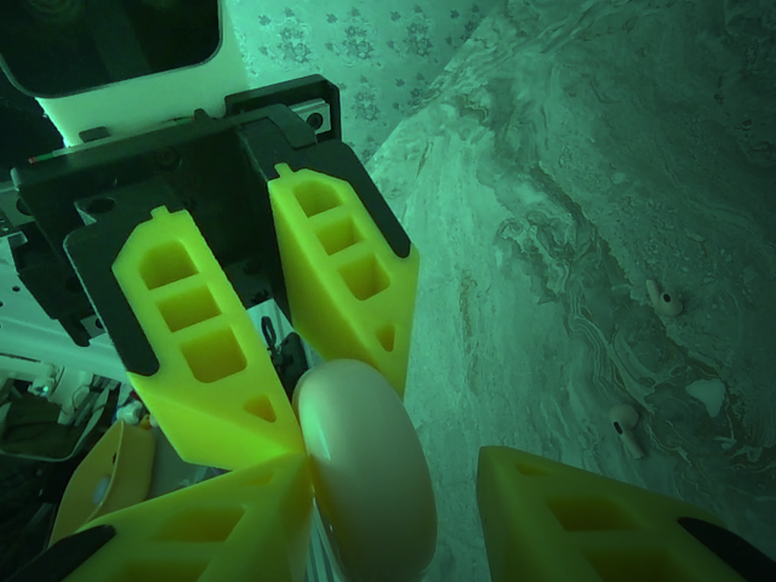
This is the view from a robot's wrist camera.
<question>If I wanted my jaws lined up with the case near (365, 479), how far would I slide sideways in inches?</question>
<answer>Left 0.2 inches.</answer>
